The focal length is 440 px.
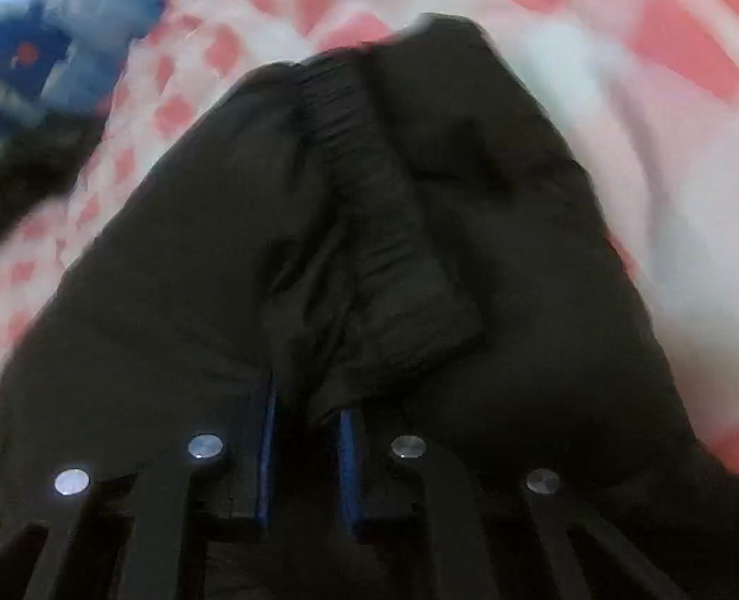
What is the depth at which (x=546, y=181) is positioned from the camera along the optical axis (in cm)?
13.0

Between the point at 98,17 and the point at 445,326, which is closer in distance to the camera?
the point at 445,326

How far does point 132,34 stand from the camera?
661 millimetres

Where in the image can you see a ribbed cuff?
(376,208)

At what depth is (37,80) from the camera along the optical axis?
2.084ft

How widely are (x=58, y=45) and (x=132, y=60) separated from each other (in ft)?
0.762

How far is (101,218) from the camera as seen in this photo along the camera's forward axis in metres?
0.494

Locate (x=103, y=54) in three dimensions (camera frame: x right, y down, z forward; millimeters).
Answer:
(-541, -505, 674)

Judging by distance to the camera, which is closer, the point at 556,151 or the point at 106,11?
the point at 556,151

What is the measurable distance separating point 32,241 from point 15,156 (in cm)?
19.6

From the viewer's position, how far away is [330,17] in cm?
27.6

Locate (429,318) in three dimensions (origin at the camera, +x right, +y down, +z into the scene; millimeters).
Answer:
(16, 5, 115)

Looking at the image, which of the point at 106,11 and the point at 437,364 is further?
the point at 106,11

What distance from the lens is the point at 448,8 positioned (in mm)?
190

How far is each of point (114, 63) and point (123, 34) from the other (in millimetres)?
74

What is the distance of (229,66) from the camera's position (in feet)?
1.260

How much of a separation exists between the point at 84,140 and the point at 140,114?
259 mm

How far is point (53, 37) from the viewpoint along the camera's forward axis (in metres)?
0.593
